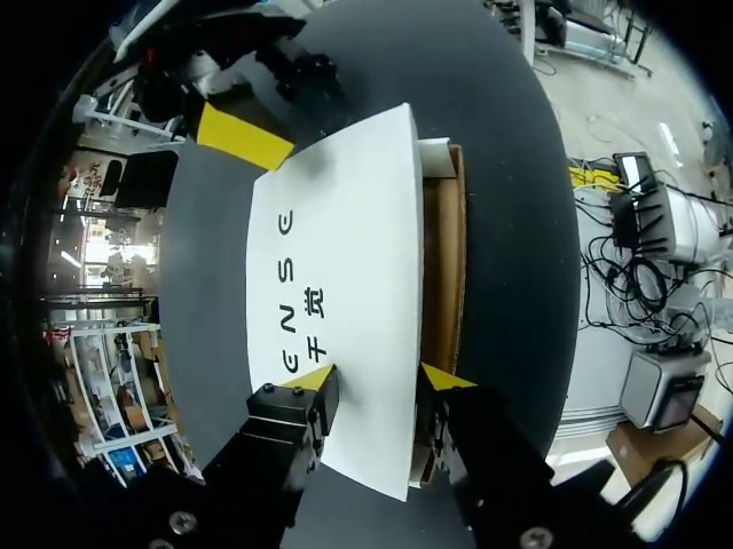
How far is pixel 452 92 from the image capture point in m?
0.141

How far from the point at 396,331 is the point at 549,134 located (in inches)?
6.62

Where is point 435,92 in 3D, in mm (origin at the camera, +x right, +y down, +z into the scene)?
(48, -156, 147)

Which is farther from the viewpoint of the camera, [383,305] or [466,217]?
[466,217]

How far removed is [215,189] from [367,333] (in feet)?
1.063

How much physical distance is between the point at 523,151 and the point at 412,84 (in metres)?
0.113

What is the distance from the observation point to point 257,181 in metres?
0.159

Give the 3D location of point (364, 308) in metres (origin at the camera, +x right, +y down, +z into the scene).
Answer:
(-0.005, 0.011, 0.107)

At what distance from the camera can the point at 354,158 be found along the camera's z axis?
109 mm

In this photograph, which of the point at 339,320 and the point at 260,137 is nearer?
the point at 260,137

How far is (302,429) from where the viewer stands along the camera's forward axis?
0.064 meters

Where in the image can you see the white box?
[331,263]

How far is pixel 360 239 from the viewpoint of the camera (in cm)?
10.8

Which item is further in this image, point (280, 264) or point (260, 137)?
point (280, 264)

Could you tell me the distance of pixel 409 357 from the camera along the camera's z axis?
0.316ft

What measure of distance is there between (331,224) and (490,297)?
100mm

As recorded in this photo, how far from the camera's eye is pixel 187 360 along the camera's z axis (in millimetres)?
321

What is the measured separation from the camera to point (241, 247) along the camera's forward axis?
236 millimetres
